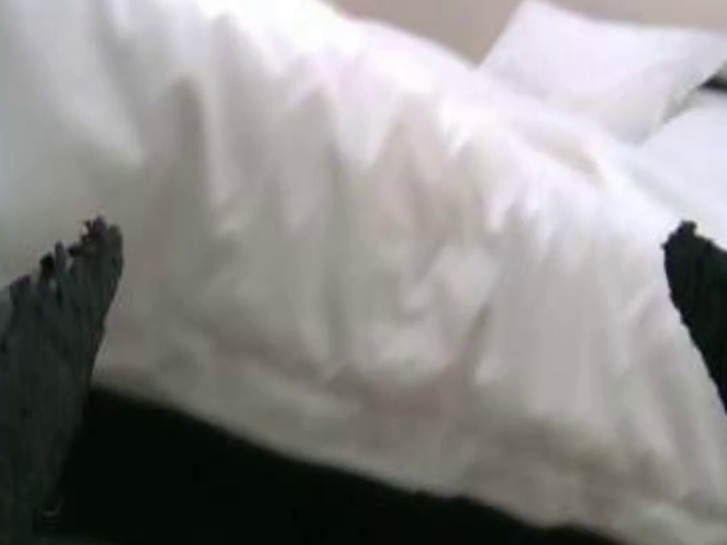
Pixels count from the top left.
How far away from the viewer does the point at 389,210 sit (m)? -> 0.406 m.
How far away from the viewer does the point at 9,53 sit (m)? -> 0.318 m.
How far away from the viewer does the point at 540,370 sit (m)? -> 0.466 m.
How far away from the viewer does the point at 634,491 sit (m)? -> 0.574 m.
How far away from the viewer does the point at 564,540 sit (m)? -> 0.664 m.
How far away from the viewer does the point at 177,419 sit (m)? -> 0.499 m.
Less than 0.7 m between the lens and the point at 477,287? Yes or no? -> Yes.
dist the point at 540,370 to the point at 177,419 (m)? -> 0.263 m.
